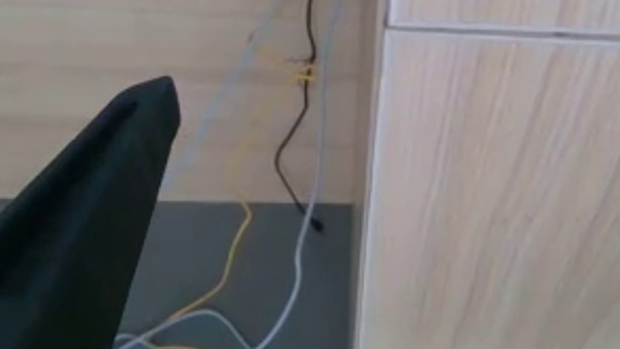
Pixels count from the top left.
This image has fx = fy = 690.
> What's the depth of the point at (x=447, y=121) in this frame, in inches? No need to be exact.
17
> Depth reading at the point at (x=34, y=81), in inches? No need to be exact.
45
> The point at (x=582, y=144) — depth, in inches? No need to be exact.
17
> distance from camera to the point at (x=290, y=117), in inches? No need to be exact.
45
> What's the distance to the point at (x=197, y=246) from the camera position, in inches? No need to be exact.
50
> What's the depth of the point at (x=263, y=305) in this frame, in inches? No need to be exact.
47
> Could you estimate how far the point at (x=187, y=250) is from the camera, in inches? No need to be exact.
50
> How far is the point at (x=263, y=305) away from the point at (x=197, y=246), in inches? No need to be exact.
6
